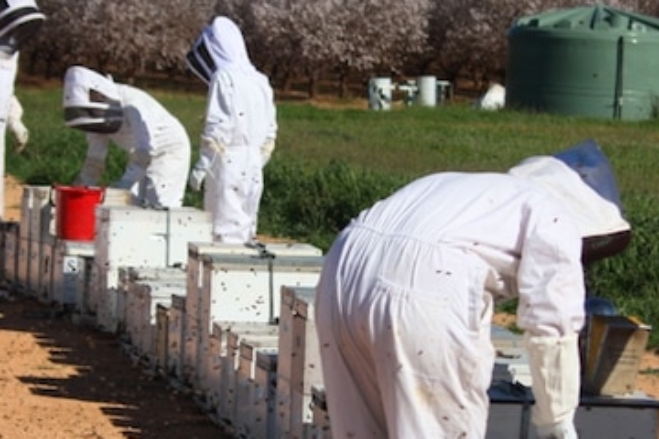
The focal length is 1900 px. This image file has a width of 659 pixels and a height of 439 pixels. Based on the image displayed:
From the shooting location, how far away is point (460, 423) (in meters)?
6.46

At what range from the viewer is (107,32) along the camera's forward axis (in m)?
79.9

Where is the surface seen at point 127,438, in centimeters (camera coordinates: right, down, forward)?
(-118, 128, 1115)

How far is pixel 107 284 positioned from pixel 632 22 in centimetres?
4427

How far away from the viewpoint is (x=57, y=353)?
1399 centimetres

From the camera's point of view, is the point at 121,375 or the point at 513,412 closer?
the point at 513,412

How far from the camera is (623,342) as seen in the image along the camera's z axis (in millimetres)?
7757

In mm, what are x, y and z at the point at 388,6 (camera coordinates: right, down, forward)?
(2499, -8946, 80092)

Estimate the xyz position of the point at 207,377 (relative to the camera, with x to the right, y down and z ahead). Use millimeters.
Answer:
(-751, 978, 11754)

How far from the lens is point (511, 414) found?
7.68 m

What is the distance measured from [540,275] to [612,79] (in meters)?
49.6

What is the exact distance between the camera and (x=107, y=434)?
441 inches

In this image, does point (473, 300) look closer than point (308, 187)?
Yes

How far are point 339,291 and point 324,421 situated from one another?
234 cm

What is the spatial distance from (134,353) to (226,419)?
2587 millimetres

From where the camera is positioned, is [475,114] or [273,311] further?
[475,114]

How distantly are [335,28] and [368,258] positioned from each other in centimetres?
7243

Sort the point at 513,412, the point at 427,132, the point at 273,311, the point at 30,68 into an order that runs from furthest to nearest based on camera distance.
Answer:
1. the point at 30,68
2. the point at 427,132
3. the point at 273,311
4. the point at 513,412

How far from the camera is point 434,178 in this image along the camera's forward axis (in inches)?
269

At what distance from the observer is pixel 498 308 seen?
54.3 ft

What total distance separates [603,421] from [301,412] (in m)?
2.16

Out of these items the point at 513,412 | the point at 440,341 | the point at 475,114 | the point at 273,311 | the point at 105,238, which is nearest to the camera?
the point at 440,341

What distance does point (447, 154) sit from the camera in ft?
104
